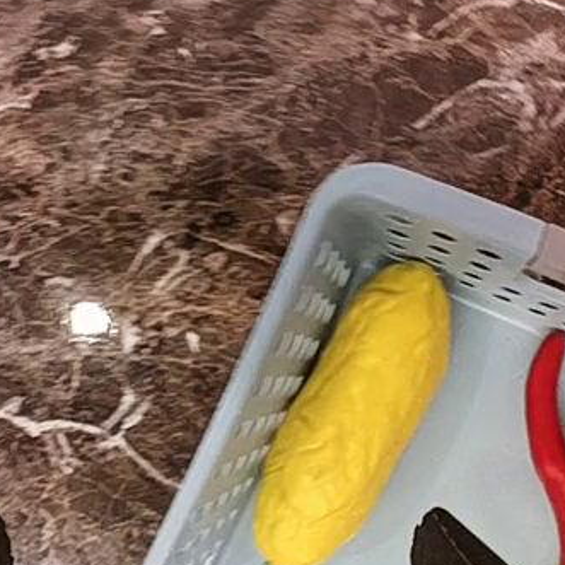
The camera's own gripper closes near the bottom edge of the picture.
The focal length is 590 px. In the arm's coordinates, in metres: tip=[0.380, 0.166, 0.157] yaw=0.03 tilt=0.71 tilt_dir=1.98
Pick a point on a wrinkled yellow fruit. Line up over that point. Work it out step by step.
Wrinkled yellow fruit: pixel (349, 427)
Where the gripper would land: (300, 461)
Gap right in the picture ≈ 0.016 m
Gap up in the picture ≈ 0.012 m
Picture right, in the arm's axes = (cos(yaw), sin(yaw)) = (cos(0.03), sin(0.03)) = (1.000, 0.030)
Picture up, in the arm's axes = (-sin(yaw), cos(yaw)) = (-0.030, 1.000)
Move = gap right · picture right + gap up · picture up = 0.016 · (1.000, 0.030) + 0.012 · (-0.030, 1.000) = (0.016, 0.012) m
Goal = tip + move = (0.380, 0.166) + (0.016, 0.012) = (0.396, 0.178) m
Distance to move = √(0.016² + 0.012²) = 0.02000 m
Already lined up (within 0.02 m)? 0.02000 ≥ 0.02, so no
